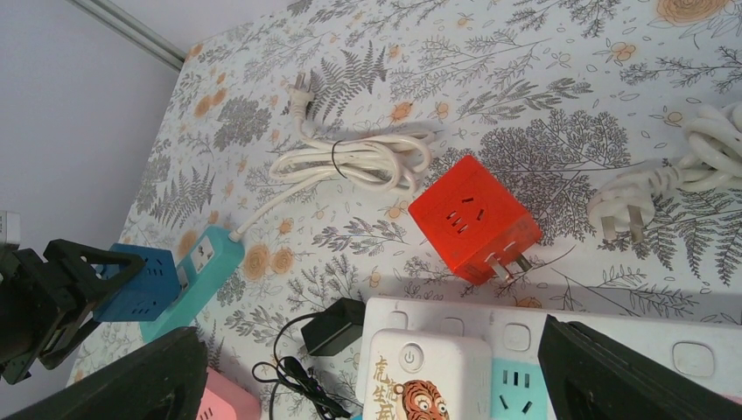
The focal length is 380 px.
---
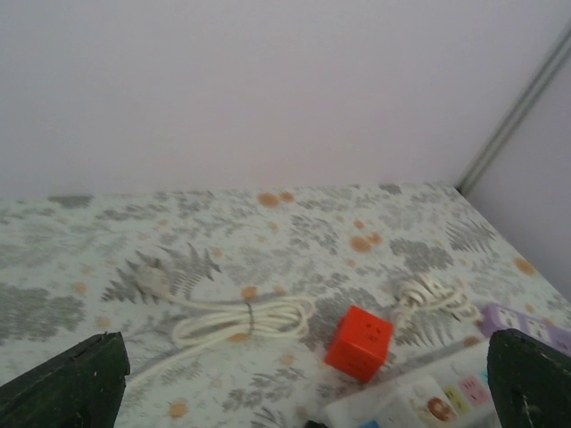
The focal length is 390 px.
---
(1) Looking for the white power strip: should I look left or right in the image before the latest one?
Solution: right
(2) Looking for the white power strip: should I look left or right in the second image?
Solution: right
